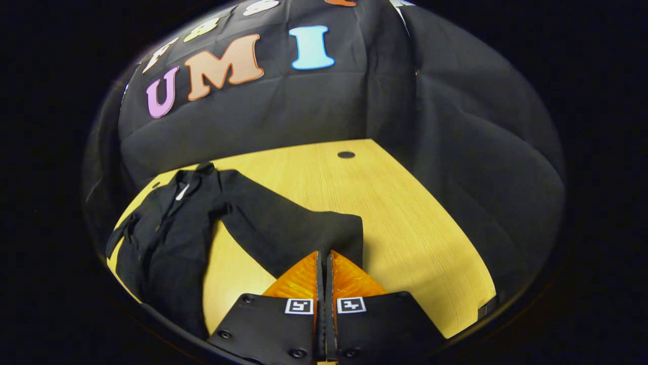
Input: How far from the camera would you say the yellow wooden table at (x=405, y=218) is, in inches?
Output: Around 11.0 in.
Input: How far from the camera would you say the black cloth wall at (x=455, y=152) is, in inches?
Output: Around 21.1 in.
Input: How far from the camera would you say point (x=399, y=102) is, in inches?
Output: Around 22.6 in.
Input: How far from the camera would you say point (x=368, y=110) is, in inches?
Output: Around 23.5 in.
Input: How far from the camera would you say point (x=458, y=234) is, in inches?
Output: Around 9.0 in.
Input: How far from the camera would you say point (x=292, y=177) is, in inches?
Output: Around 16.8 in.
